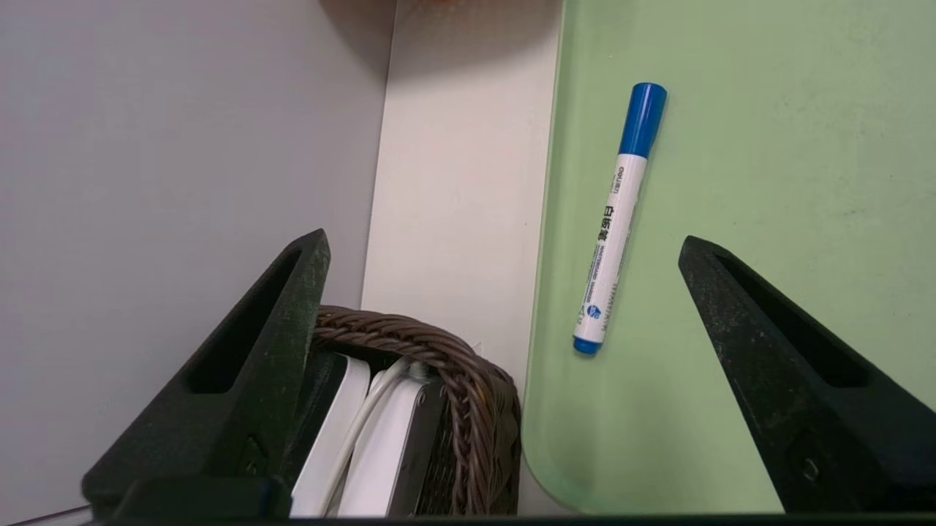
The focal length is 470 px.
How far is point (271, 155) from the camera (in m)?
0.316
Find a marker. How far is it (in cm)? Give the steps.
Pixel: (619, 218)
Endpoints: (586, 355), (652, 83)
Span in the image = √((652 − 586)² + (355 − 83)²) = 280 px
Actual span ≈ 14.4 cm
Depth = focal length × actual span ÷ span in the image = 470 × 14.4 ÷ 280 = 24.2 cm
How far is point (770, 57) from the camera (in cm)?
22.2
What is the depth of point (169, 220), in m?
0.269
